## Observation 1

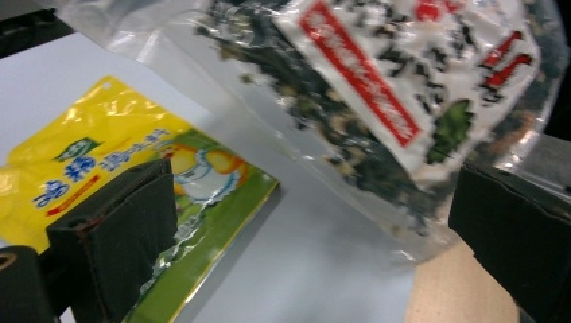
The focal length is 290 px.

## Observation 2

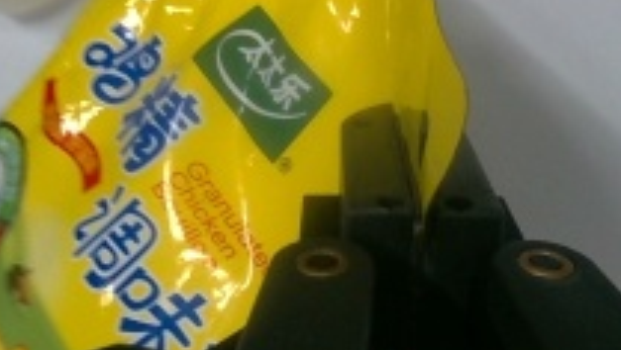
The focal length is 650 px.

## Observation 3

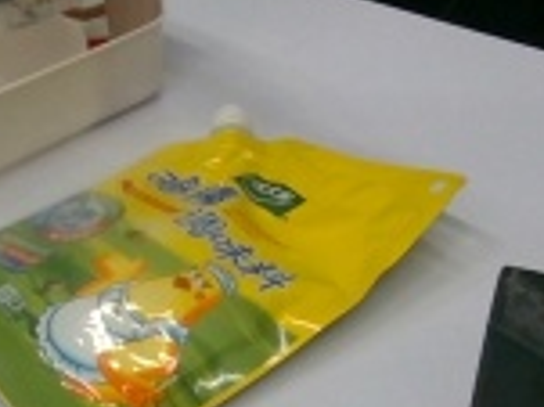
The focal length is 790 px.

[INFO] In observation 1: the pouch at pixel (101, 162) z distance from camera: 22.0 cm
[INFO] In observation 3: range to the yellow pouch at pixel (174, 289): 30.0 cm
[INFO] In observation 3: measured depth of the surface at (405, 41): 52.8 cm
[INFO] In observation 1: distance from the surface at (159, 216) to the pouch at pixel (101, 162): 17.8 cm
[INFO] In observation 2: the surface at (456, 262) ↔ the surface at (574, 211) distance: 11.3 cm
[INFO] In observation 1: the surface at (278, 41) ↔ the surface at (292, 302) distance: 14.9 cm
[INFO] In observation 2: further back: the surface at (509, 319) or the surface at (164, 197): The surface at (164, 197)
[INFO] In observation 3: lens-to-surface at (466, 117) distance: 44.9 cm
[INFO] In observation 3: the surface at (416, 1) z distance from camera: 167.8 cm
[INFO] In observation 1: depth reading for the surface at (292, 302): 17.9 cm
